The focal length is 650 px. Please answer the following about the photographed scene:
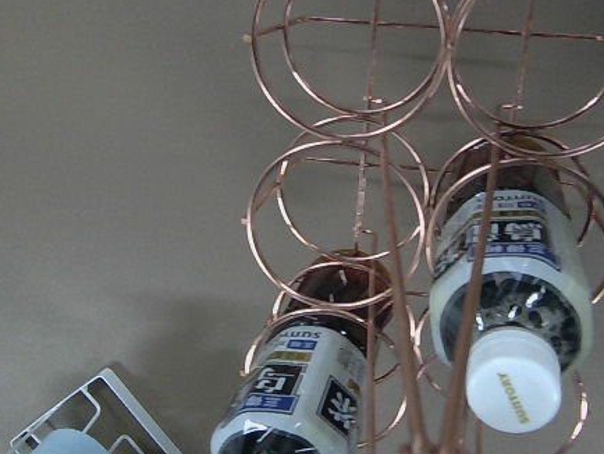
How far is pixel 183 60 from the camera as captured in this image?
51.1 cm

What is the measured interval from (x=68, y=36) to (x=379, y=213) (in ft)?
0.946

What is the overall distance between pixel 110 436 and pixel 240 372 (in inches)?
5.61

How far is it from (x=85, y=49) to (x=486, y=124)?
1.063 feet

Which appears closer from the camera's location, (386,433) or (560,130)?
(560,130)

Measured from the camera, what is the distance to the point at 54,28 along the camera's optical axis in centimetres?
52.9

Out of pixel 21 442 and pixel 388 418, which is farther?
pixel 21 442

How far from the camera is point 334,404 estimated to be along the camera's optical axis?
33.6 centimetres

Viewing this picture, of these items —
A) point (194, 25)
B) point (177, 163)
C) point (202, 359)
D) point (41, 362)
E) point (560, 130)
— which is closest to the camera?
point (560, 130)

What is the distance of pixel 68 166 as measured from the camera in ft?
1.834

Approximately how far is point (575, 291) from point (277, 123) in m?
0.289

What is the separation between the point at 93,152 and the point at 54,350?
0.629 feet

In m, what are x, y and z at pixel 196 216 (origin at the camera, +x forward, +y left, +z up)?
(0.544, 0.087, 0.009)

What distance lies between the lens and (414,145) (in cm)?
48.7

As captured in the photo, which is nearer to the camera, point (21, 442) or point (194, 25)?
point (194, 25)

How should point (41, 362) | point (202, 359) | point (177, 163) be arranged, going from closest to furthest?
point (177, 163), point (202, 359), point (41, 362)

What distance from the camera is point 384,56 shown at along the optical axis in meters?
0.474

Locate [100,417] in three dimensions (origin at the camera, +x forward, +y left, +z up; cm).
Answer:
(61.1, 18.2, -17.2)

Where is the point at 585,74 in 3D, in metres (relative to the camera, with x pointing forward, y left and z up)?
(0.445, -0.202, 0.108)

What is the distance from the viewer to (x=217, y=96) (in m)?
0.513

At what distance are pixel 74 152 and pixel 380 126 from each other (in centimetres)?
26.1

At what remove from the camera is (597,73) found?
0.443m

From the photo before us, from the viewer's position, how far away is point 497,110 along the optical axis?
1.525 ft
